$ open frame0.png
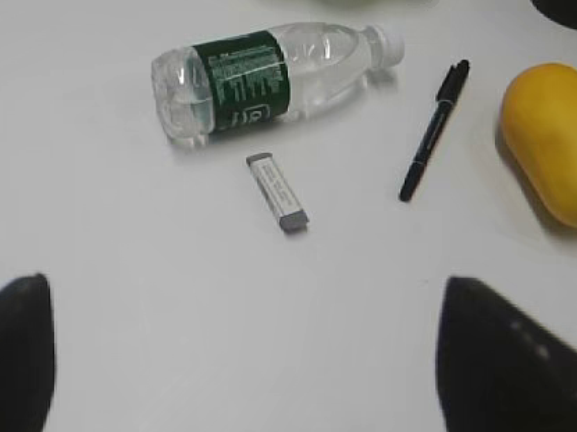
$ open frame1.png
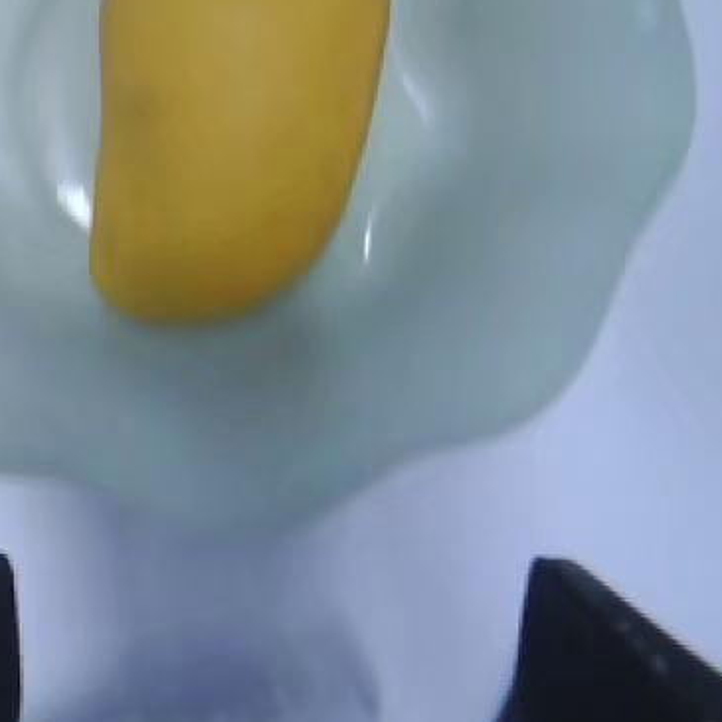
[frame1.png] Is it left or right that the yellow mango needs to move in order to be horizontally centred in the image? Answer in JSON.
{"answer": "right"}
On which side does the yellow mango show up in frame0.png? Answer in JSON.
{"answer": "right"}
